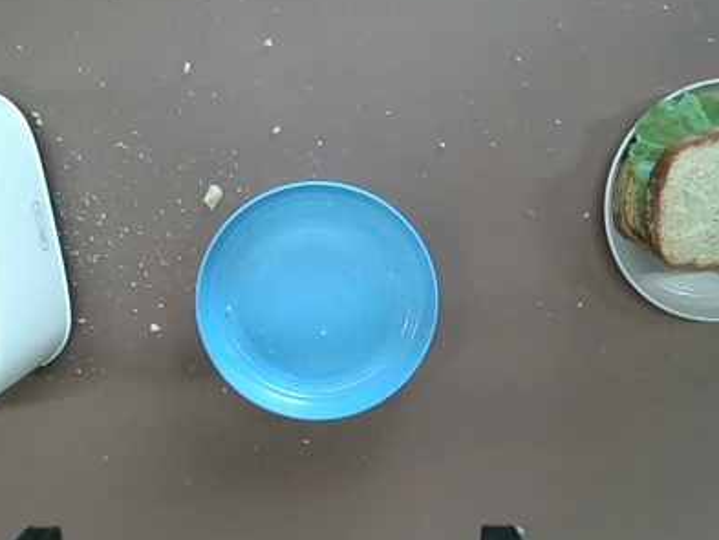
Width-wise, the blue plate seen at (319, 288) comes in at 19.8 centimeters.
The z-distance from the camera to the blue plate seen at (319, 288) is 59.5 centimeters.
